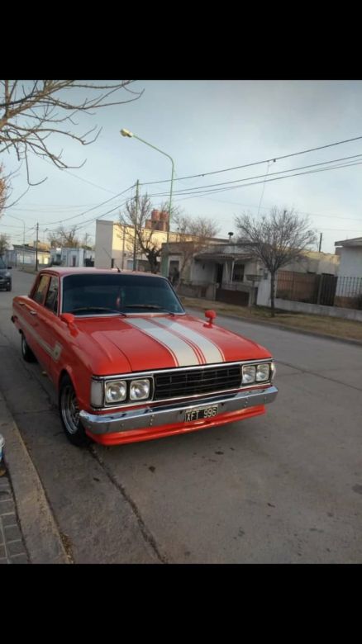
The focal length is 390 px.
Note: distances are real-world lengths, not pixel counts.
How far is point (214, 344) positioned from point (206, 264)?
94.6 ft

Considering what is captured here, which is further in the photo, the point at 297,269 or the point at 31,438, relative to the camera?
the point at 297,269

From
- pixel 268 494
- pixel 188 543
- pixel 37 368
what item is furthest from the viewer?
pixel 37 368

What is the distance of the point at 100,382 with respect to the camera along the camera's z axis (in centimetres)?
287

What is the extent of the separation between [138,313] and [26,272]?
54.0 meters

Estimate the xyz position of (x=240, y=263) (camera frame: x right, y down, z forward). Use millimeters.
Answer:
(4423, -4361, 29062)

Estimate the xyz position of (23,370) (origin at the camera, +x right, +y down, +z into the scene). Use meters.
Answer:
(-2.40, 0.74, 5.93)

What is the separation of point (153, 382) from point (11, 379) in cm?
327

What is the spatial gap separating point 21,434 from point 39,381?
179 centimetres

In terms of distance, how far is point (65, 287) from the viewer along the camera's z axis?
4383 millimetres

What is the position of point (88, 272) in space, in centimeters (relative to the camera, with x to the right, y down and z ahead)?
(-110, -60, 465)

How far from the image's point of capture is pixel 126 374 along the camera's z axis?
2912 millimetres

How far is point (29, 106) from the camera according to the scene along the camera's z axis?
2961 mm

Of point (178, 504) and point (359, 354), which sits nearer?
point (178, 504)

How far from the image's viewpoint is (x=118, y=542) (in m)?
2.36

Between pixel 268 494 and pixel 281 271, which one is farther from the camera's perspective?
pixel 281 271

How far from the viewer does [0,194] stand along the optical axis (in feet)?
17.4

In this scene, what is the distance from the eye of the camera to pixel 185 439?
3.80m

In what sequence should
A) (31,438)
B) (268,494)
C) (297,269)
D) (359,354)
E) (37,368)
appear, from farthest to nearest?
(297,269), (359,354), (37,368), (31,438), (268,494)

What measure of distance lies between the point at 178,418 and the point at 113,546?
108 cm

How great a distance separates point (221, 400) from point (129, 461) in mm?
946

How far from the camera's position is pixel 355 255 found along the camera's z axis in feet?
64.3

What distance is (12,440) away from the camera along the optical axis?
3441 mm
